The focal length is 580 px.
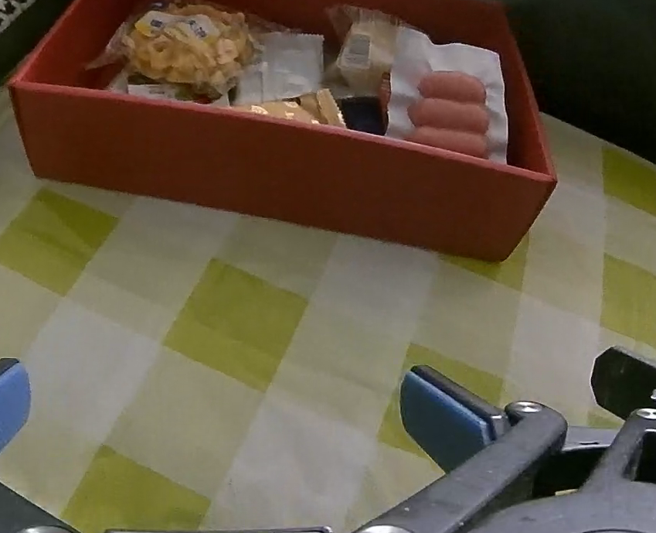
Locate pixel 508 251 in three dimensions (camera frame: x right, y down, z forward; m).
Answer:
(0.103, -0.007, 0.319)

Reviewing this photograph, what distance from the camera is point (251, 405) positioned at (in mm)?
259

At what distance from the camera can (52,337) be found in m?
0.255

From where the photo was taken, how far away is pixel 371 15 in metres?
0.373

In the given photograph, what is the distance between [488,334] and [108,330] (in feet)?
0.643

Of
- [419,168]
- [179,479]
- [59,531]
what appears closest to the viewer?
[59,531]

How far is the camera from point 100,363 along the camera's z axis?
0.832 feet

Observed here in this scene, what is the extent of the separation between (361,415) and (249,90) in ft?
0.675

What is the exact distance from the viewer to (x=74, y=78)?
315 millimetres

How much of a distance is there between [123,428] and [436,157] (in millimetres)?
190

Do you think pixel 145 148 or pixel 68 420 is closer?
pixel 68 420

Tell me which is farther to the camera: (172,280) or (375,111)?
(375,111)

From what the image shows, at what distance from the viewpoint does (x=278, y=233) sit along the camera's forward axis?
31.4cm

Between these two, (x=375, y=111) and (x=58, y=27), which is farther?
(x=375, y=111)

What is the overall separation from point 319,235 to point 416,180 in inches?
2.55

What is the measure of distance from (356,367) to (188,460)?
0.092m

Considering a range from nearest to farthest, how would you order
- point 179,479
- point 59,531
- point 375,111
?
point 59,531
point 179,479
point 375,111

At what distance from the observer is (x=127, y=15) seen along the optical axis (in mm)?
371

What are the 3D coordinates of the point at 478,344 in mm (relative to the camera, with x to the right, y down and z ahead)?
(81, 41, 299)

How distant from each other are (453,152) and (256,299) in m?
0.121

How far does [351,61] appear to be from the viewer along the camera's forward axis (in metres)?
0.348

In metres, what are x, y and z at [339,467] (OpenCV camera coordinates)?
(0.007, 0.090, 0.251)

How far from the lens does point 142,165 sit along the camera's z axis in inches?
11.41
